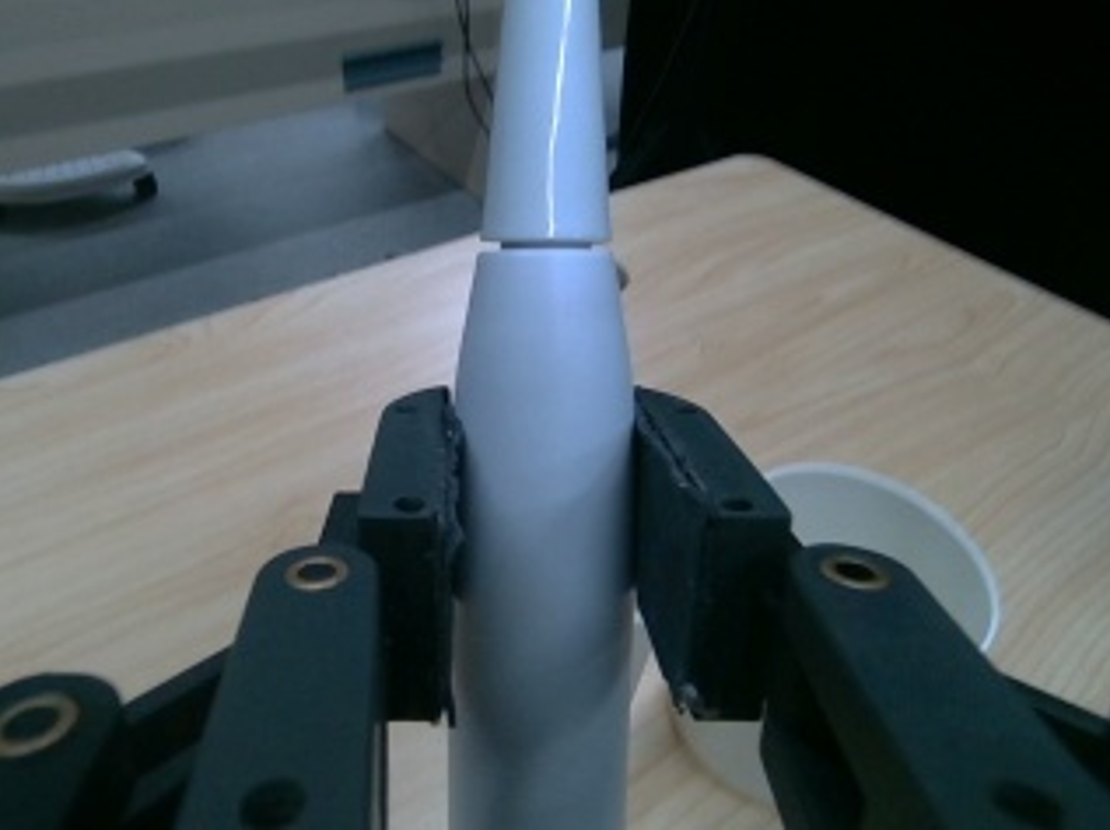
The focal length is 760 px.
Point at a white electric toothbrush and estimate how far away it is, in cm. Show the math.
Position in the image: (537, 744)
Endpoints: (456, 408), (631, 411)
Size in the image = √((631 − 456)² + (411 − 408)²) = 175 px
Actual size ≈ 2.2 cm
Distance = focal length × actual size ÷ size in the image = 760 × 2.2 ÷ 175 = 9.6 cm
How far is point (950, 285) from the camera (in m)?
0.505
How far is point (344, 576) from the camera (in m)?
0.070
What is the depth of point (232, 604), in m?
0.320
